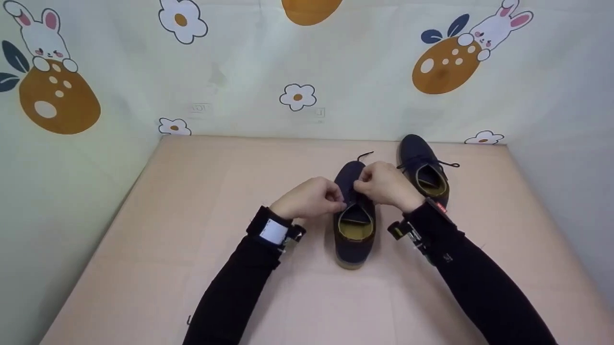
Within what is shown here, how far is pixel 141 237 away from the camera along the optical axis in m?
0.546

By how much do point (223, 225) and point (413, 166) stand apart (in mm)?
444

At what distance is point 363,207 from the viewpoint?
492 mm

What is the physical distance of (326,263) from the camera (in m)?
0.508

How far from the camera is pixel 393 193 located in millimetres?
415

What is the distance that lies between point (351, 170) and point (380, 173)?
168 mm

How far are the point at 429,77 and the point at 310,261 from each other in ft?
1.545

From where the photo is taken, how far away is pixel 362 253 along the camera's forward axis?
19.04 inches

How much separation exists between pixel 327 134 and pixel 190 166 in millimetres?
380

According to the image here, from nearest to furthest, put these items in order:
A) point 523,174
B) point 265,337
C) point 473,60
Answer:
1. point 265,337
2. point 473,60
3. point 523,174

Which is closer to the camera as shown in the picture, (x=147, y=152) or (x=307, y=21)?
(x=307, y=21)

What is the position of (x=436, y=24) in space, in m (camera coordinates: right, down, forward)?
(0.231, -0.269, 0.460)

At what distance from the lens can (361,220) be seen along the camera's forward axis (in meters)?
0.510

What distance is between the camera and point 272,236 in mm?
396

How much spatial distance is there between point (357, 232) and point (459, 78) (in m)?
0.406

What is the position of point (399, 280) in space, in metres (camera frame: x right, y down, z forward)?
(0.171, 0.210, 0.483)

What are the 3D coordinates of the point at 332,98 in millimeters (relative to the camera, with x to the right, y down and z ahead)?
(52, -175, 611)

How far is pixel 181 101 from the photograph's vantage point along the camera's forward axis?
64.6 centimetres

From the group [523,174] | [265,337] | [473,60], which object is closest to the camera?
[265,337]

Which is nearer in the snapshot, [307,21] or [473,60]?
[307,21]

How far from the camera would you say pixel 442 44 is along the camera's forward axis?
490 millimetres

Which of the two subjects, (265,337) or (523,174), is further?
(523,174)

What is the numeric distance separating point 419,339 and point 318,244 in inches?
9.36
